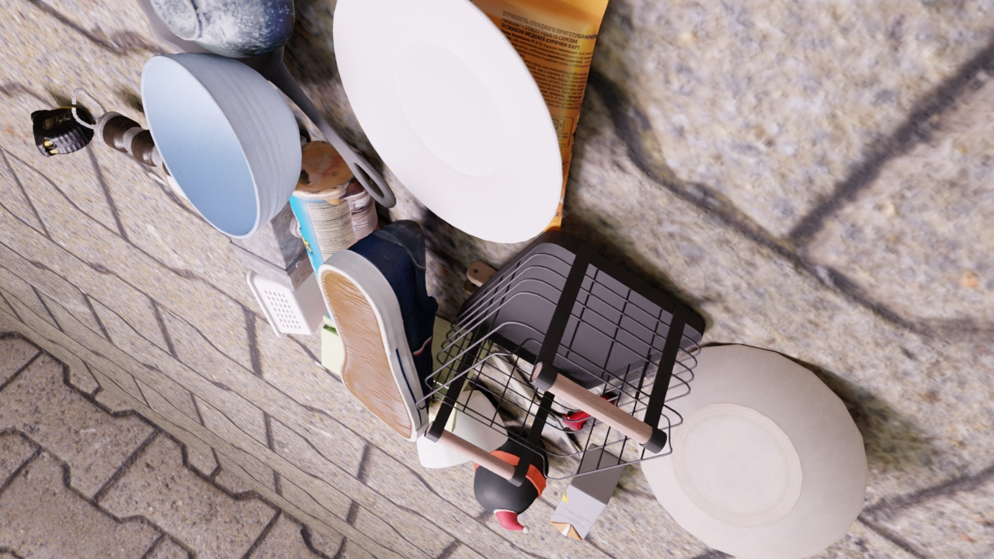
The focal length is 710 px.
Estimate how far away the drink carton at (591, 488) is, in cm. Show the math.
Opposite edges: (609, 452), (566, 536)
Real size ≈ 11.6 cm
Apparent size = √((609 - 566)² + (536 - 452)²) = 94 px
Distance from the camera = focal length × real size / apparent size = 710 × 11.6 / 94 = 87.6 cm
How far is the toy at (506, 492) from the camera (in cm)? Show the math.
Opposite edges: (510, 437), (510, 530)
Real size ≈ 12.0 cm
Apparent size = 530 - 437 = 93 px
Distance from the camera = focal length × real size / apparent size = 710 × 12.0 / 93 = 91.6 cm
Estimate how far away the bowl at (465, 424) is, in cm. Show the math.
Opposite edges: (417, 450), (502, 419)
Real size ≈ 11.3 cm
Apparent size = √((502 - 417)² + (450 - 419)²) = 90 px
Distance from the camera = focal length × real size / apparent size = 710 × 11.3 / 90 = 89.1 cm
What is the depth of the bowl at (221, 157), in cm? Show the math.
Opposite edges: (227, 57), (227, 235)
Real size ≈ 14.5 cm
Apparent size = 235 - 57 = 178 px
Distance from the camera = focal length × real size / apparent size = 710 × 14.5 / 178 = 57.8 cm
